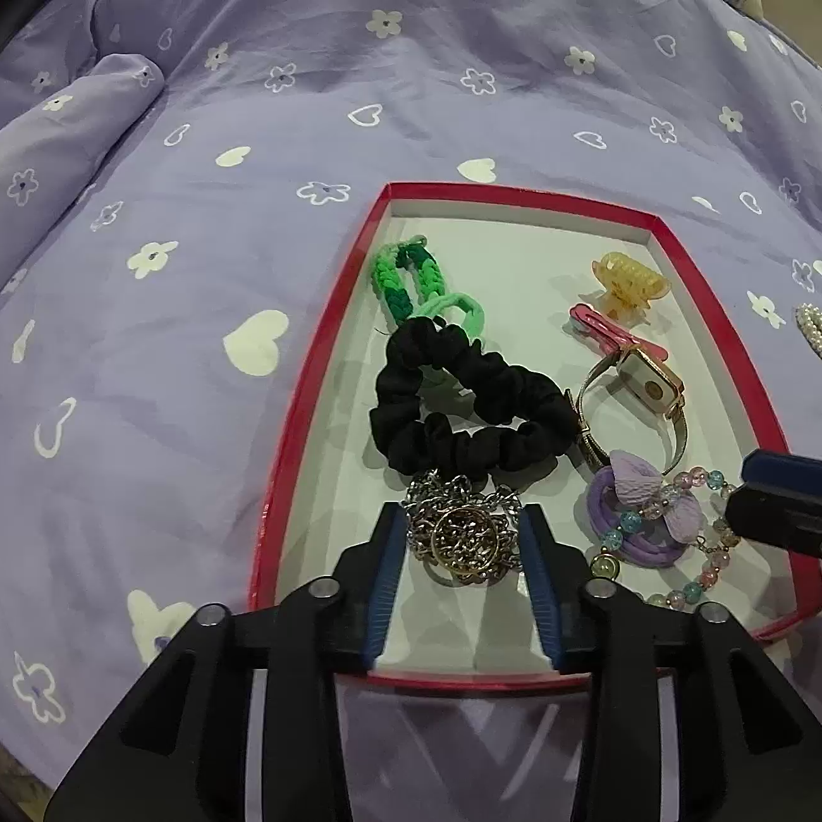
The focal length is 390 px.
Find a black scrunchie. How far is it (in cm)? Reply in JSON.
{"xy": [509, 392], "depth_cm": 15.4}
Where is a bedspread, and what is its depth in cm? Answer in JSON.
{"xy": [126, 432], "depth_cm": 13.4}
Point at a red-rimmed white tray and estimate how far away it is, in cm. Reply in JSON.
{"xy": [519, 249], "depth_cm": 24.4}
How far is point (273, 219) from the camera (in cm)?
22.9
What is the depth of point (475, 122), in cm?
31.9
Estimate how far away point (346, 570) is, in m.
0.088
